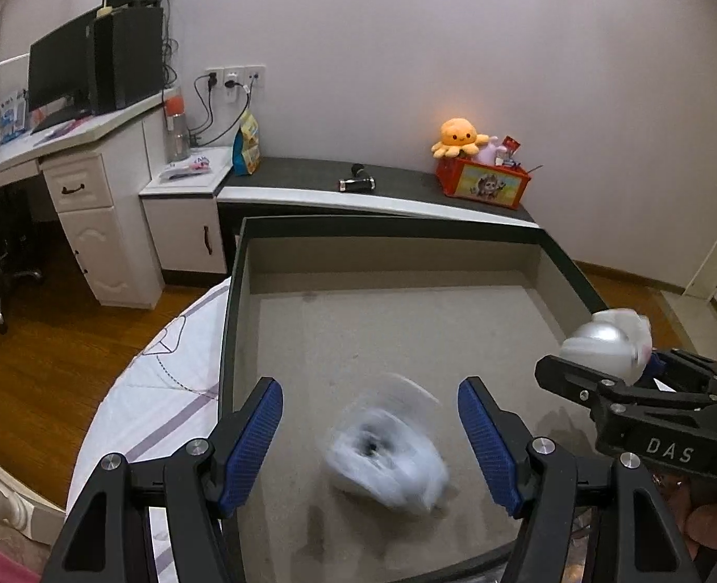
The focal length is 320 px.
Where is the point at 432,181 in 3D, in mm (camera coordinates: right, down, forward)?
(293, -438, 1203)

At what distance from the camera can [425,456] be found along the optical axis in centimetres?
12.6

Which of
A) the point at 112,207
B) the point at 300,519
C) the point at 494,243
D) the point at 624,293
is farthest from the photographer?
the point at 624,293

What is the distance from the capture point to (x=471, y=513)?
14.2cm

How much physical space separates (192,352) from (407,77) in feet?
3.922

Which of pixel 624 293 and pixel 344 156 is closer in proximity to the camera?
pixel 344 156

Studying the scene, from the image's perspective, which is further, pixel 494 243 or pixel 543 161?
pixel 543 161

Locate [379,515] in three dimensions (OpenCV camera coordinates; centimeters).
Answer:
(1.0, 11.8, 14.0)

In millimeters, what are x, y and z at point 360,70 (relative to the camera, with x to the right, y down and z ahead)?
(1, -812, 980)

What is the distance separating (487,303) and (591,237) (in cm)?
177.5

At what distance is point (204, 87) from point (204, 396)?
1.262 metres

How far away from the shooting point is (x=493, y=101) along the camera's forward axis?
1.046 metres

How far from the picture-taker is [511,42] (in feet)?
2.796

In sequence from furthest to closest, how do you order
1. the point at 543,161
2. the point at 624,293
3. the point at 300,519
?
the point at 624,293
the point at 543,161
the point at 300,519

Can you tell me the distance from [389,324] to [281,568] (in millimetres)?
180

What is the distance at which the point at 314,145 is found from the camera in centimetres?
118.2

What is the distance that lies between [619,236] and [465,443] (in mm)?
2063

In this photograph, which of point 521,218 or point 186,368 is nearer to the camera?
point 186,368

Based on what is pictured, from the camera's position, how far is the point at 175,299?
44.49 inches

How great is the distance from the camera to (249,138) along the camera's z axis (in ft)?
3.252

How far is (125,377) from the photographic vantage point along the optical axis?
0.176 meters

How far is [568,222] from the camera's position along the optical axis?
1.432 metres

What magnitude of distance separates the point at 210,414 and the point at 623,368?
0.778ft
